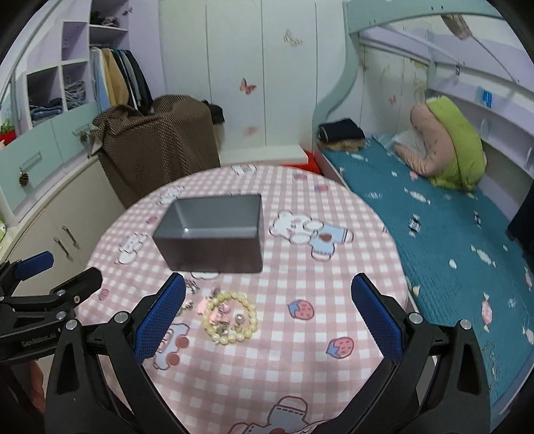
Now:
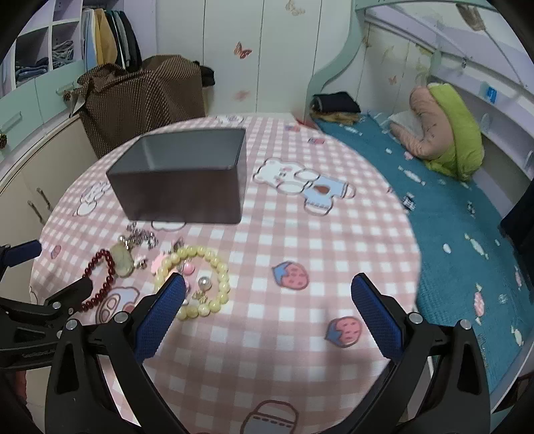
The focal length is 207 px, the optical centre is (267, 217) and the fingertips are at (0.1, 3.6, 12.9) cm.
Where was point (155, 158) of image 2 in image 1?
[188, 221]
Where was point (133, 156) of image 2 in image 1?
[170, 220]
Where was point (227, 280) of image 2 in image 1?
[256, 315]
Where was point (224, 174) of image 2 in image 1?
[249, 240]
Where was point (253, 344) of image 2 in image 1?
[276, 358]
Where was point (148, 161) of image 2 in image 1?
[182, 224]
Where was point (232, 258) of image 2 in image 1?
[258, 299]
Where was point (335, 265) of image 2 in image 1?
[334, 300]
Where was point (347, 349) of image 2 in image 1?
[343, 360]
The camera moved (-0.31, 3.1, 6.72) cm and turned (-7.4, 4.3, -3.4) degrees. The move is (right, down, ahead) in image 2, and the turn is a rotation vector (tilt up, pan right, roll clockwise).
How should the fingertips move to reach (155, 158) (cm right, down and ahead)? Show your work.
In image 1: (188, 221)
Lens distortion: too large to triangulate
Estimated depth ≈ 17.8 cm
Right of the camera ≈ -11.1 cm
Down from the camera ≈ -5.9 cm
From the fingertips = (right, down, depth) - fingertips = (-11.1, -5.9, 17.8) - (0.1, 3.6, 12.9) = (-11.2, -9.5, 4.9) cm
Would closing now pinch that exact spot? no
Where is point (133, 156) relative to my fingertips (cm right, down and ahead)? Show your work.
In image 1: (170, 220)
Lens distortion: too large to triangulate
Estimated depth ≈ 18.6 cm
Right of the camera ≈ -14.8 cm
Down from the camera ≈ -6.7 cm
From the fingertips = (right, down, depth) - fingertips = (-14.8, -6.7, 18.6) - (0.1, 3.6, 12.9) = (-14.9, -10.3, 5.7) cm
Would closing now pinch that exact spot? no
